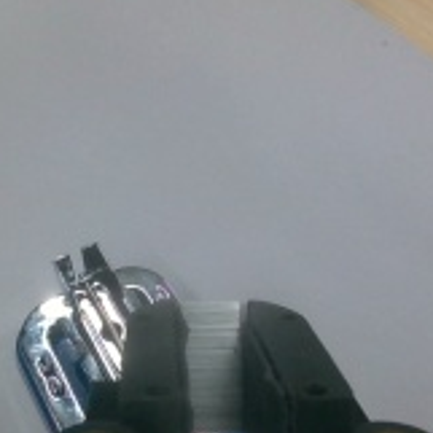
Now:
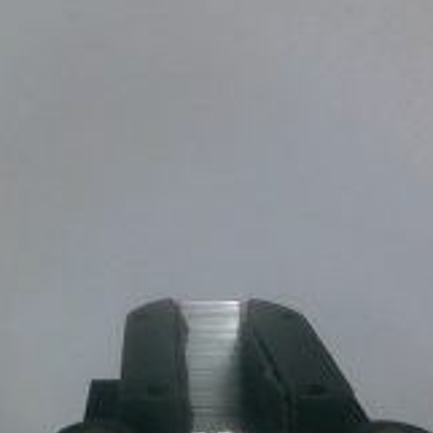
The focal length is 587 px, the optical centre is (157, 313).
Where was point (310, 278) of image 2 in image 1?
[175, 194]
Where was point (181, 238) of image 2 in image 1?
[64, 176]
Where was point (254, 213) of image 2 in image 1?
[123, 150]
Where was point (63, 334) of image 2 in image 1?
out of view
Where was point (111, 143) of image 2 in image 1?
out of view
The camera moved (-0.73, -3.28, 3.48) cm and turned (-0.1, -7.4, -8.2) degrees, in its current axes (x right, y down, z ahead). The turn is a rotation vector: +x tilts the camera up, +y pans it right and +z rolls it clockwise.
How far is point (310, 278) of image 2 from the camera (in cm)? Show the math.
Match in image 1: (175, 194)
Lens distortion: small
Without the rotation = (175, 194) rotated by (0.1, 7.4, 8.2) degrees = (269, 201)
Shift in y = 201 - 278 = -77 px
Pixels from centre = 201 - 313 = -112 px
Depth = (focal length × move down - pixels from centre × move ahead) / shift = (587 × (-3.28) - (-112) × 3.48) / (-77) = (-1925.36 - (-389.76)) / (-77) = -1535.6 / (-77) = 19.9 cm
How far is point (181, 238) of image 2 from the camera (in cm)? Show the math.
Match in image 1: (64, 176)
Lens distortion: small
Without the rotation = (64, 176) rotated by (0.1, 7.4, 8.2) degrees = (161, 170)
Shift in y = 170 - 238 = -68 px
Pixels from centre = 170 - 313 = -143 px
Depth = (focal length × move down - pixels from centre × move ahead) / shift = (587 × (-3.28) - (-143) × 3.48) / (-68) = (-1925.36 - (-497.64)) / (-68) = -1427.72 / (-68) = 21.0 cm
